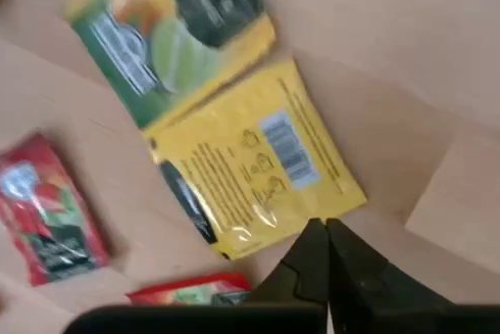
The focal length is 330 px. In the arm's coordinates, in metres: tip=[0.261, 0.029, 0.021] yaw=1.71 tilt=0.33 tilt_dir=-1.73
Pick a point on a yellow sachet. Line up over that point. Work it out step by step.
Yellow sachet: at (254, 170)
Spot straight below the gripper: (344, 209)
Error right in the picture: about -0.038 m
Error up in the picture: about 0.013 m
Picture right, in the arm's axes = (cos(yaw), sin(yaw)) = (cos(1.71), sin(1.71)) = (-0.139, 0.990)
Picture up, in the arm's axes = (-sin(yaw), cos(yaw)) = (-0.990, -0.139)
Move = error right * picture right + error up * picture up = -0.038 * (-0.139, 0.990) + 0.013 * (-0.990, -0.139) = (-0.008, -0.039) m
Goal = tip + move = (0.261, 0.029) + (-0.008, -0.039) = (0.253, -0.010) m
Length of the move = sqrt((-0.008)^2 + (-0.039)^2) = 0.040 m
Already lined up (within 0.02 m)? 0.040 >= 0.02, so no
